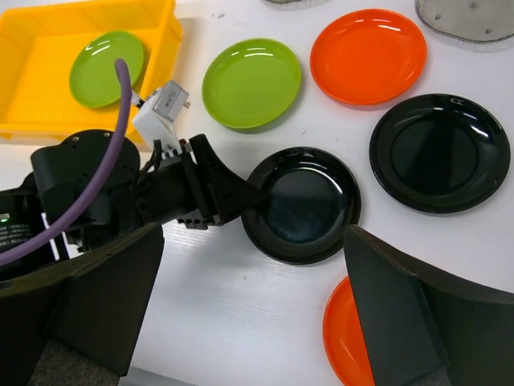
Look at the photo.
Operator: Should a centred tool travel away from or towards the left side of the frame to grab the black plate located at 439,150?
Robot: Away from
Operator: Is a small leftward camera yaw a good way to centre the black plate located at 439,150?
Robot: No
